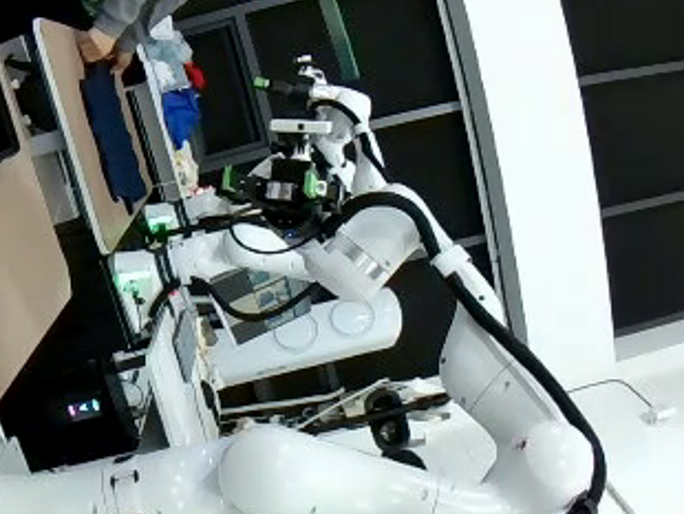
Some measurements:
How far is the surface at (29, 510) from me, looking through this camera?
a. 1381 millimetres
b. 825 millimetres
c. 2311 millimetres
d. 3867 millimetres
b
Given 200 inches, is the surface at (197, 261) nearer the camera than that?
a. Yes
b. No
a
